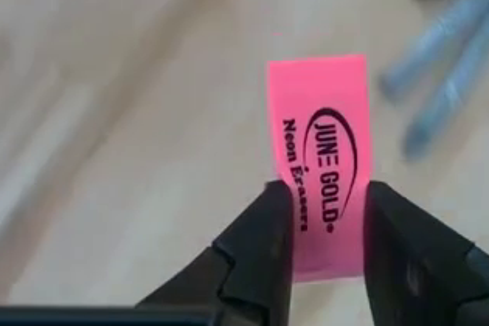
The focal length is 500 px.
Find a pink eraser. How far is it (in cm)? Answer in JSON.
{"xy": [319, 171], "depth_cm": 9.9}
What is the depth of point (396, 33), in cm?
20.1
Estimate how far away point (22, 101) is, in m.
0.170
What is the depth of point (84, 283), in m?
0.186
